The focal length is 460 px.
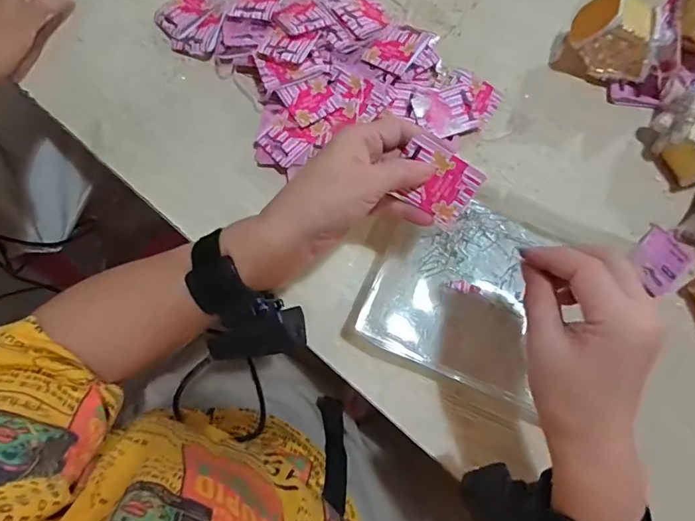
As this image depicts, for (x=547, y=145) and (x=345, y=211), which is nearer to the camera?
(x=345, y=211)

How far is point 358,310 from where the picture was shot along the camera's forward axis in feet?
1.387

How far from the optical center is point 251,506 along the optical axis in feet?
0.997

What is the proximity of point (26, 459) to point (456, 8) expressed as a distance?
0.520 metres

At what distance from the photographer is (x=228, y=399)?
1.610 feet

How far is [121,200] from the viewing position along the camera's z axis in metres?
0.645

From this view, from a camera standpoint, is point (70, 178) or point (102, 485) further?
point (70, 178)

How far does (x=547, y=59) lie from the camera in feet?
1.545

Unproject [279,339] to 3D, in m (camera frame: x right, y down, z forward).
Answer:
(-0.048, 0.056, 0.323)

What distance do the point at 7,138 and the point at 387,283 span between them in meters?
0.466

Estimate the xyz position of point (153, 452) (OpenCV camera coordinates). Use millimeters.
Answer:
(-128, 126, 303)

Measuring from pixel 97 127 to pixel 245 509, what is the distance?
0.376 metres

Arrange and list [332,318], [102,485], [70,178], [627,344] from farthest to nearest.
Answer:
[70,178] → [332,318] → [102,485] → [627,344]

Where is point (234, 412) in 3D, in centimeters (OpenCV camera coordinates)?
(-11.7, 15.7, 47.5)

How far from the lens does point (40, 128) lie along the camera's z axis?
0.545 meters

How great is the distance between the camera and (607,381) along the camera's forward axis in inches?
9.56

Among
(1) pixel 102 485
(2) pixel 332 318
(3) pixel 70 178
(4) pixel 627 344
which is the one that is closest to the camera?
(4) pixel 627 344

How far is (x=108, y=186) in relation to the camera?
0.628 meters

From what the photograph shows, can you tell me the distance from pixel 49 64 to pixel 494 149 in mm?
455

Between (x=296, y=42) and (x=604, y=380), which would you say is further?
(x=296, y=42)

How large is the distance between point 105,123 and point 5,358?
0.261 m

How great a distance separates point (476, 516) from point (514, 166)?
1.004 feet

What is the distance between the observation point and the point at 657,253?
1.410ft
